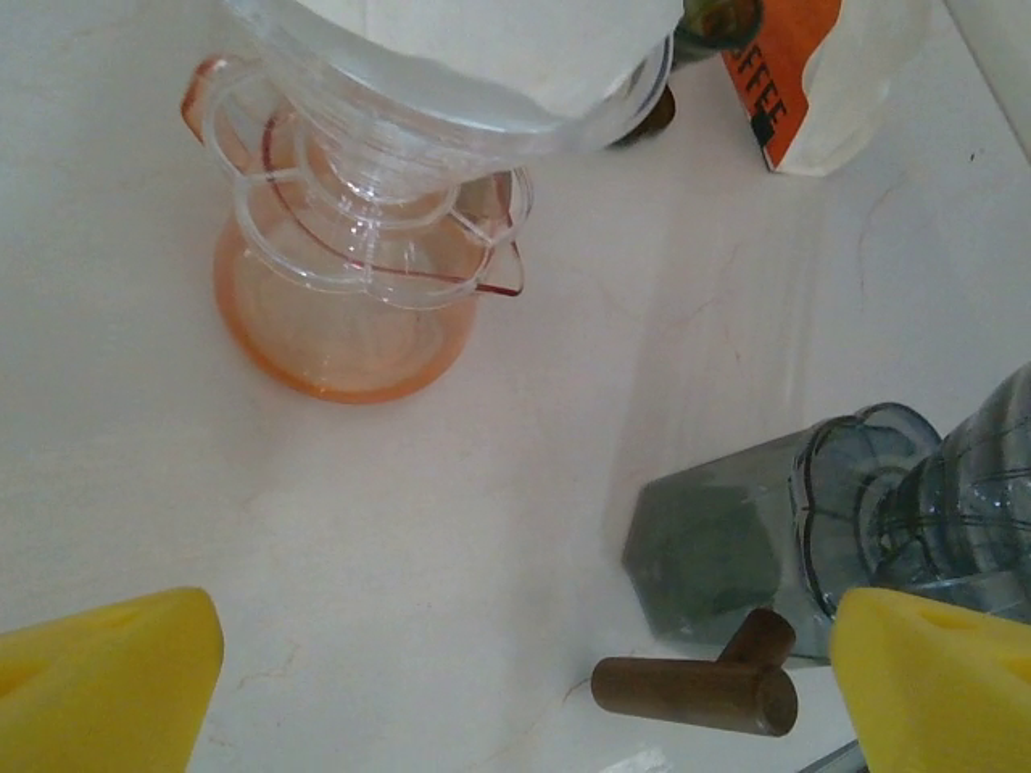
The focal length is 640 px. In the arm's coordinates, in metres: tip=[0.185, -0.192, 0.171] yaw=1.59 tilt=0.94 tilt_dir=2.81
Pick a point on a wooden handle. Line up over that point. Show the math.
Wooden handle: pixel (725, 696)
Spot straight below the gripper: (342, 646)
Offset right in the image ≈ 0.099 m
Offset up in the image ≈ -0.015 m
Image right, in the arm's axes = (cos(yaw), sin(yaw)) = (cos(1.59), sin(1.59)) = (-0.019, 1.000)
Image up, in the arm's axes = (-sin(yaw), cos(yaw)) = (-1.000, -0.019)
Move = offset right · image right + offset up · image up = 0.099 · (-0.019, 1.000) + (-0.015) · (-1.000, -0.019) = (0.013, 0.099) m
Target = tip + move = (0.185, -0.192) + (0.013, 0.099) = (0.198, -0.093) m
Distance to move = √(0.013² + 0.099²) = 0.100 m
Lined up before the move (within 0.02 m)? 0.100 ≥ 0.02, so no
